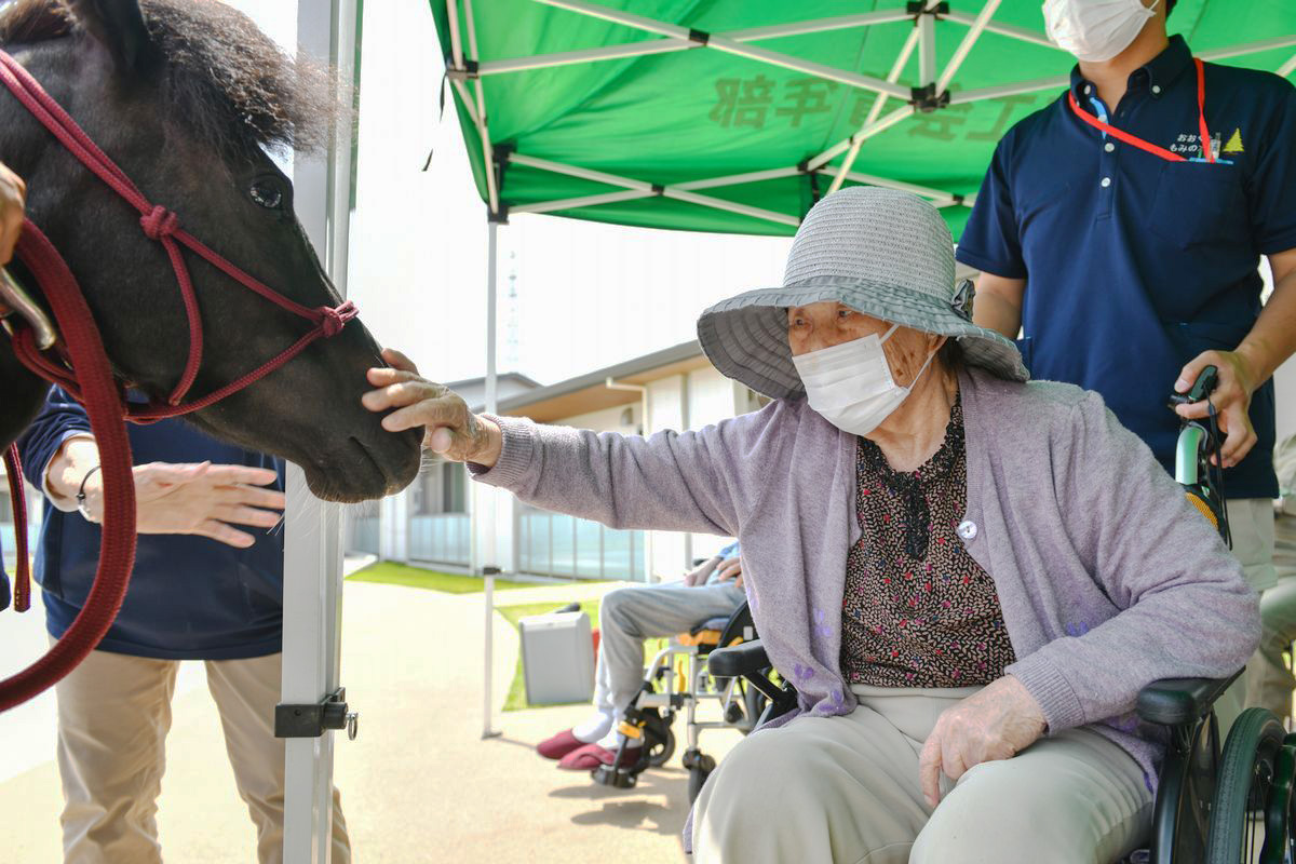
deeper of the slipper at [596, 758] and the white face mask at [853, 382]: slipper
closest to lens, the red lanyard or the gray straw sun hat: gray straw sun hat
